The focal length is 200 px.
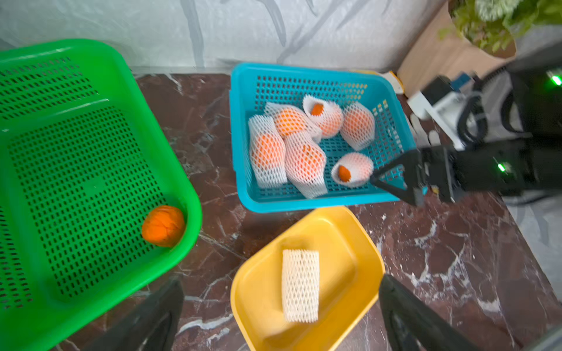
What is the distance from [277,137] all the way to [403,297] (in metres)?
0.317

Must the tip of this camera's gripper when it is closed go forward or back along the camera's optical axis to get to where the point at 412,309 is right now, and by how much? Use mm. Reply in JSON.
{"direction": "back", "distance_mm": 24}

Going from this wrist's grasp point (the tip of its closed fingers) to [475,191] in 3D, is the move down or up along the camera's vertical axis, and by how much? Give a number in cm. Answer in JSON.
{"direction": "up", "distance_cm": 3.2}

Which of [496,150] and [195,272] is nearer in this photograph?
[496,150]

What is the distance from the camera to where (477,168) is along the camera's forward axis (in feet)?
0.718

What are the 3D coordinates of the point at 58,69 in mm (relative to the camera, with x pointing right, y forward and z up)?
(-352, 312, 158)

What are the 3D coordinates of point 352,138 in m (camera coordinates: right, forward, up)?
(0.166, 0.446, 0.077)

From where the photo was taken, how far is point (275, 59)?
52.5 cm

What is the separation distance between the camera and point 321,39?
1.671 ft

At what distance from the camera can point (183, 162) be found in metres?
0.386

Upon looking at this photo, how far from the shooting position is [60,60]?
0.307 m

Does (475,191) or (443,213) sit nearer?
(475,191)

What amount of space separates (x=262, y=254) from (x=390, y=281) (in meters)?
0.258

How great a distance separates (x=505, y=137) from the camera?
0.209 meters

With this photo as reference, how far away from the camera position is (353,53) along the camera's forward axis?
1.870 ft

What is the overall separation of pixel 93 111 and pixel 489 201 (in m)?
0.961

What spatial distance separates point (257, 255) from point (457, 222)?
51.3 centimetres

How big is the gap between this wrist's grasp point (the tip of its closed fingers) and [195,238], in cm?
20.2

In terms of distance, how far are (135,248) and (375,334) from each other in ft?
1.458

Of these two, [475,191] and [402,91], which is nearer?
[475,191]

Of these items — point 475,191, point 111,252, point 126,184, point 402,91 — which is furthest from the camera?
point 402,91

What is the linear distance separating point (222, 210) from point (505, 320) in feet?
2.122

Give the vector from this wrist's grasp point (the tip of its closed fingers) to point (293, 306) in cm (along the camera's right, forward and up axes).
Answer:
(2.1, 21.9, -14.6)

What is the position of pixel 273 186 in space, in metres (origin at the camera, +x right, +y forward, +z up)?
(-0.011, 0.370, -0.020)

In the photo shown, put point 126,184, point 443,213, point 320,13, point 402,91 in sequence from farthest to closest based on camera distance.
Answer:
point 402,91 > point 443,213 > point 320,13 > point 126,184

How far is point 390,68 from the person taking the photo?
2.154 ft

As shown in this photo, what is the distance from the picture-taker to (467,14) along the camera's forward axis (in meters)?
0.407
